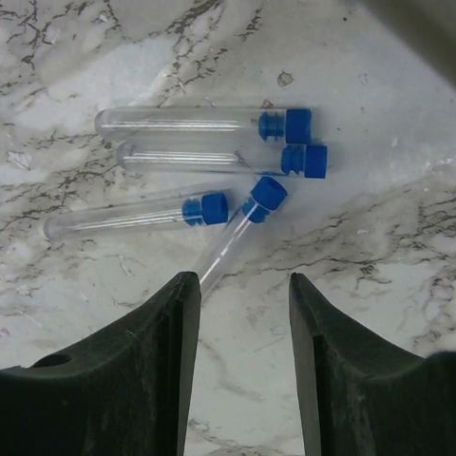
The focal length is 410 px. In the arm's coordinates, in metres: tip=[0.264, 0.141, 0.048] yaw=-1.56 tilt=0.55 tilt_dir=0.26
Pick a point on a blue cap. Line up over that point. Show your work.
Blue cap: at (268, 194)
Where the gripper would land: (258, 246)
Gap right in the image ≈ 0.005 m
Gap up in the image ≈ 0.026 m
Image right, in the arm's axes = (cos(yaw), sin(yaw)) = (cos(-1.56), sin(-1.56)) = (0.011, -1.000)
Image up, in the arm's axes = (-sin(yaw), cos(yaw)) = (1.000, 0.011)
Move = gap right × image right + gap up × image up = 0.005 × (0.011, -1.000) + 0.026 × (1.000, 0.011) = (0.026, -0.005) m
Target = tip + move = (0.264, 0.141) + (0.026, -0.005) = (0.290, 0.136) m
Distance to move = √(0.026² + (-0.005)²) = 0.026 m
Lined up before the move (within 0.02 m)? 0.026 ≥ 0.02, so no
